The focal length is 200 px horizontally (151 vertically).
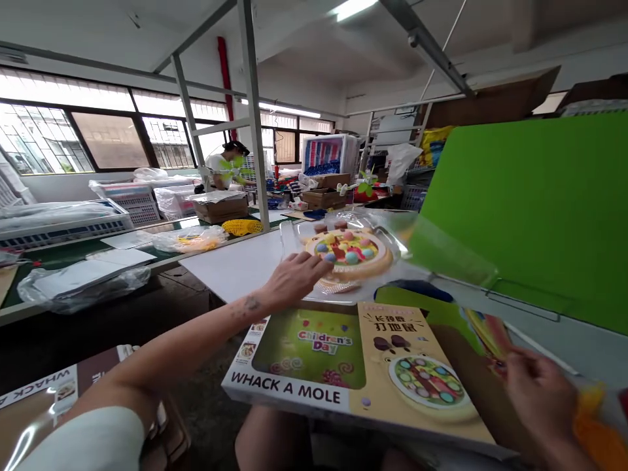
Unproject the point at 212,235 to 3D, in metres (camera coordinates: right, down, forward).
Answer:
(-0.504, -0.001, 0.942)

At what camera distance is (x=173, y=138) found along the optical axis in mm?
3896

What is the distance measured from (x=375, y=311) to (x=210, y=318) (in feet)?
1.255

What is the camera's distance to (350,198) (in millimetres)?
1862

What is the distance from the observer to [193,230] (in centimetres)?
111.7

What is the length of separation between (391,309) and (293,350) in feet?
0.865

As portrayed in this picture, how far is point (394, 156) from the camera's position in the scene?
7.306 feet

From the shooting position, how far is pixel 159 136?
327.3 cm

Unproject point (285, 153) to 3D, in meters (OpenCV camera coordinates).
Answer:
(-0.941, -3.514, 6.424)

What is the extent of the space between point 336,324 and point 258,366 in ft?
0.728

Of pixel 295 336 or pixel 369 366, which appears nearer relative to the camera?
pixel 369 366

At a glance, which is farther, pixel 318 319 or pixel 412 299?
pixel 412 299

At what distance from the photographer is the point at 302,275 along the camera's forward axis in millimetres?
308

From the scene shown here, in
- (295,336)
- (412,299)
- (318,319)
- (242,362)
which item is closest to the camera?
(242,362)

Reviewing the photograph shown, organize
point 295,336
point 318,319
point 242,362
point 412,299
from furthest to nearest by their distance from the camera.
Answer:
point 412,299, point 318,319, point 295,336, point 242,362

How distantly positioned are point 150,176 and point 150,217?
95.6 cm

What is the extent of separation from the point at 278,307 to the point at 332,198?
1.400 m

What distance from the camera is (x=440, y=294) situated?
681 mm

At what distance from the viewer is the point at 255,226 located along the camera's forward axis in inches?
44.92

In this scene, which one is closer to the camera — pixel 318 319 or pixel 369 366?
pixel 369 366

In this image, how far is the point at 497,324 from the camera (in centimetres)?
60.9

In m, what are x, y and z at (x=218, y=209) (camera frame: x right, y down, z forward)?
(-0.637, -0.226, 1.275)

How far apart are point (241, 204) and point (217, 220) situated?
0.771ft
